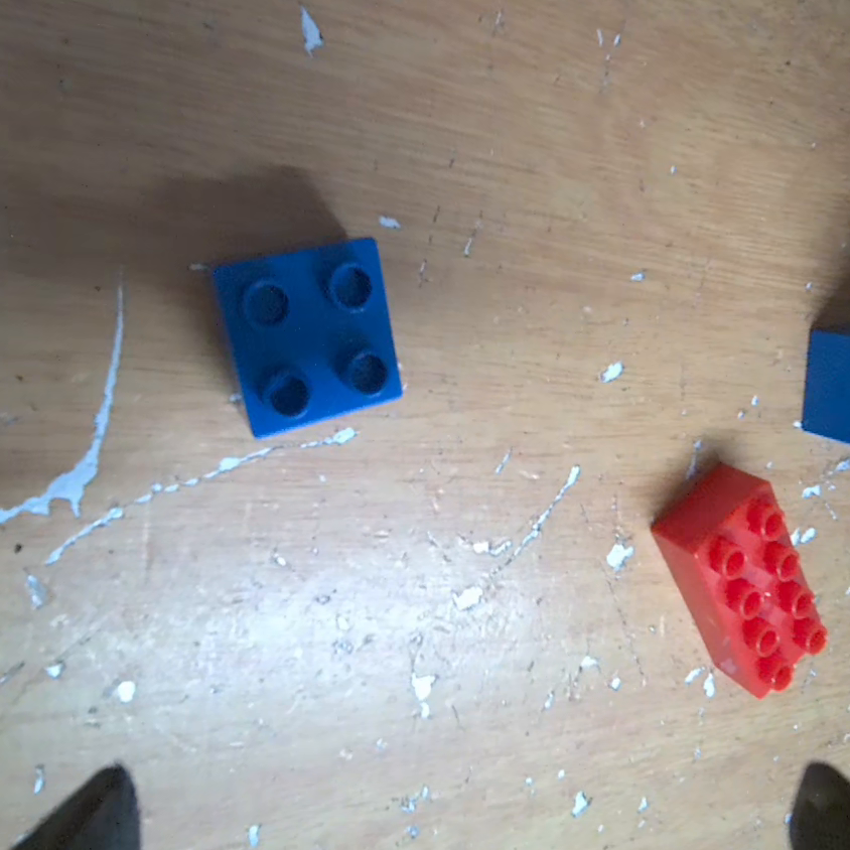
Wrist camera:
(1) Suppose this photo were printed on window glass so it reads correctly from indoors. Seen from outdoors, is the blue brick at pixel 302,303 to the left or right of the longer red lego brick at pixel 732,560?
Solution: right
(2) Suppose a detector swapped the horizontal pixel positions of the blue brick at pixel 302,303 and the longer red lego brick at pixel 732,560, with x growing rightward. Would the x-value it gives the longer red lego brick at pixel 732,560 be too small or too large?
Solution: too small
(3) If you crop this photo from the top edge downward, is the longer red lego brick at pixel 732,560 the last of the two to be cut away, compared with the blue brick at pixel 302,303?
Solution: yes
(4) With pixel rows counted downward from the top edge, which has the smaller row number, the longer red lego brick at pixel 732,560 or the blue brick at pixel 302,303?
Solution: the blue brick
